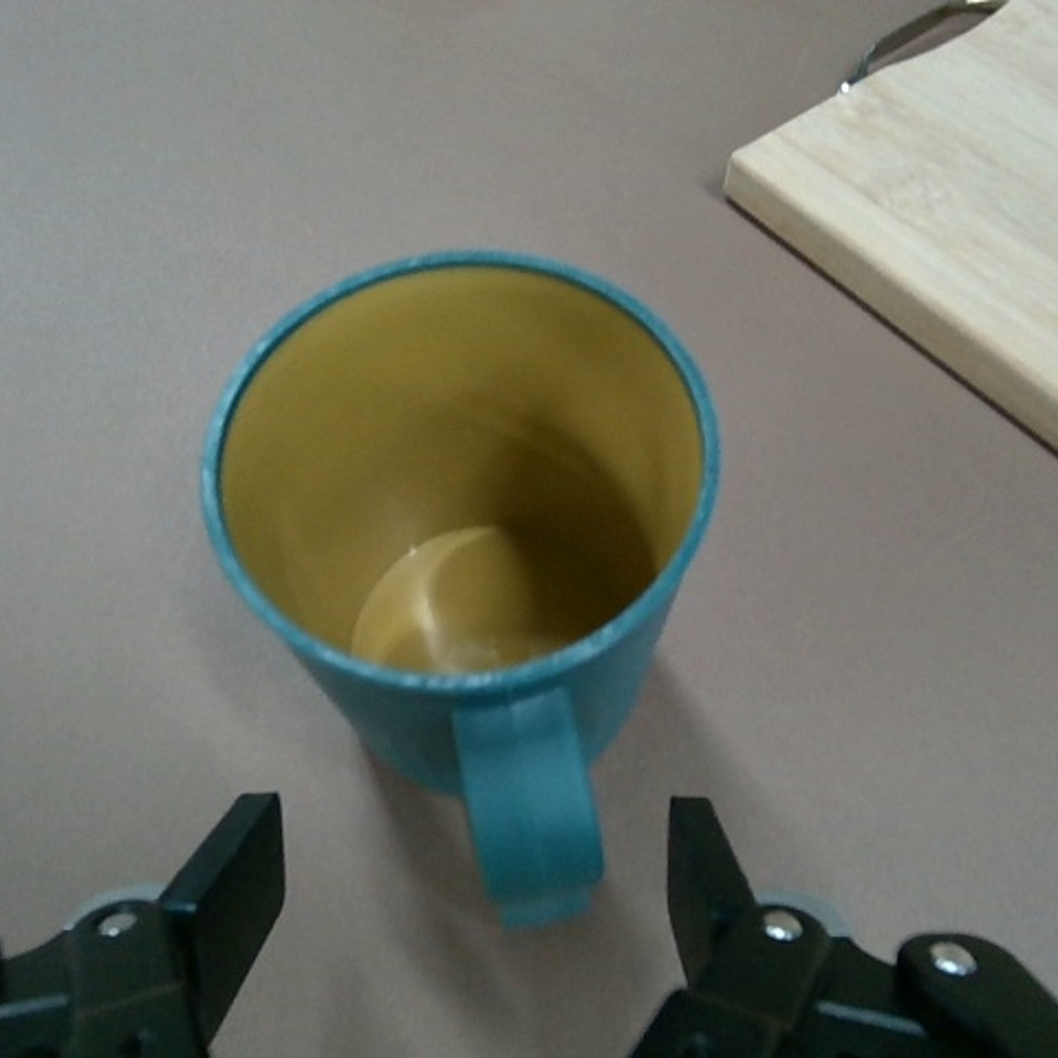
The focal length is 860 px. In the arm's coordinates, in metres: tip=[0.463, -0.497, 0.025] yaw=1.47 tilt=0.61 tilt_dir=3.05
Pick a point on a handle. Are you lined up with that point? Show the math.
Handle: pixel (527, 792)
Going straight down, the gripper lands at: (473, 861)
Error right in the image ≈ 0.012 m
Error up in the image ≈ 0.001 m
Image right, in the arm's axes = (cos(yaw), sin(yaw)) = (cos(1.47), sin(1.47)) = (0.101, 0.995)
Image up, in the arm's axes = (-sin(yaw), cos(yaw)) = (-0.995, 0.101)
Move = error right × image right + error up × image up = 0.012 × (0.101, 0.995) + 0.001 × (-0.995, 0.101) = (0.000, 0.012) m
Goal = tip + move = (0.463, -0.497) + (0.000, 0.012) = (0.463, -0.485) m
Distance to move = √(0.000² + 0.012²) = 0.012 m
Lined up (within 0.02 m)? 0.012 < 0.02, so yes
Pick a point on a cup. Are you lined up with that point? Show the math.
Cup: pixel (459, 463)
Going straight down, the gripper lands at: (473, 861)
Error right in the image ≈ -0.005 m
Error up in the image ≈ 0.095 m
Image right, in the arm's axes = (cos(yaw), sin(yaw)) = (cos(1.47), sin(1.47)) = (0.101, 0.995)
Image up, in the arm's axes = (-sin(yaw), cos(yaw)) = (-0.995, 0.101)
Move = error right × image right + error up × image up = -0.005 × (0.101, 0.995) + 0.095 × (-0.995, 0.101) = (-0.095, 0.005) m
Goal = tip + move = (0.463, -0.497) + (-0.095, 0.005) = (0.368, -0.492) m
Distance to move = √((-0.095)² + 0.005²) = 0.095 m
Lined up (within 0.02 m)? 0.095 ≥ 0.02, so no
